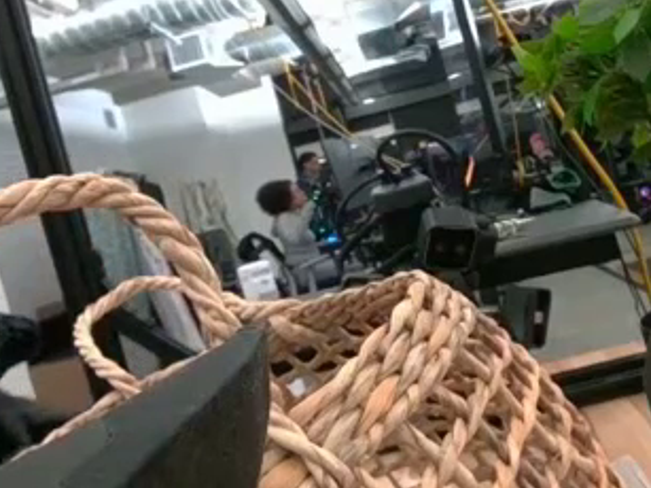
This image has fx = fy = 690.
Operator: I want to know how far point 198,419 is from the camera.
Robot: Somewhere near 8 cm.
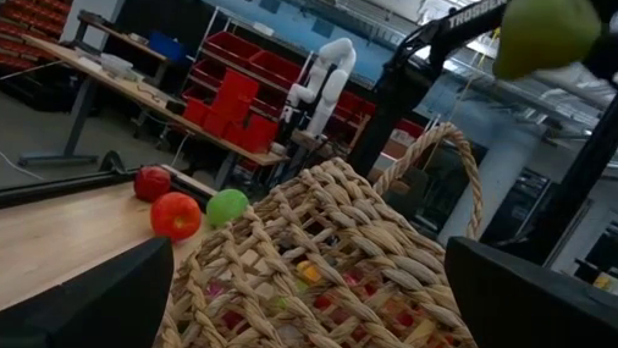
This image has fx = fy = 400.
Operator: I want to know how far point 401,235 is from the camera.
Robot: Somewhere near 19 cm.
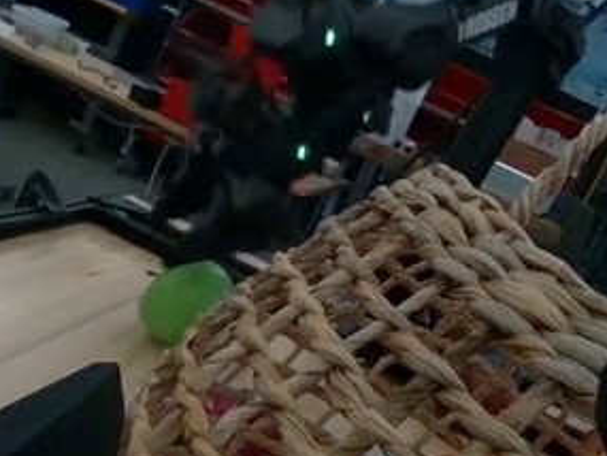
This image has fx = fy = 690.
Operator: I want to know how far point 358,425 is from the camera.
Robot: Somewhere near 17 cm.
